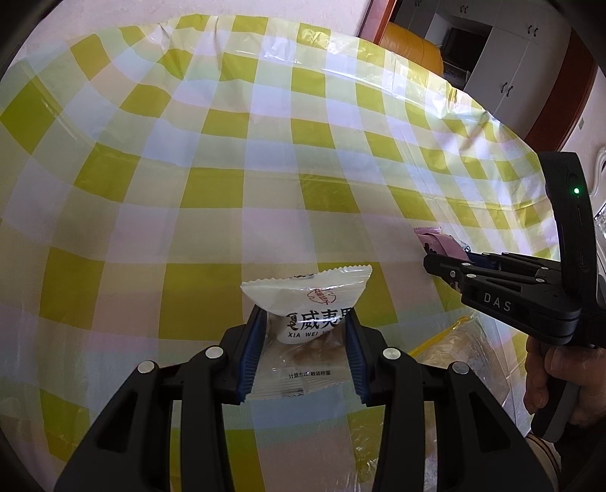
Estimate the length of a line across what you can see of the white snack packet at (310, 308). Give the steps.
Real span ≈ 2.9 cm
Edges: (306, 275), (315, 338)
Span in the image = √((315 − 306)² + (338 − 275)²) = 64 px
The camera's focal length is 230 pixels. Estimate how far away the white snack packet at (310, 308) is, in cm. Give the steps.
Distance from the camera = focal length × real span / span in the image = 230 × 2.9 / 64 = 10.4 cm
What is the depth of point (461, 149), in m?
0.363
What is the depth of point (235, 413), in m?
0.106
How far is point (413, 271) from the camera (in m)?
0.198
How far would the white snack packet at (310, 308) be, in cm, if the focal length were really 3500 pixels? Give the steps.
Distance from the camera = focal length × real span / span in the image = 3500 × 2.9 / 64 = 158.6 cm
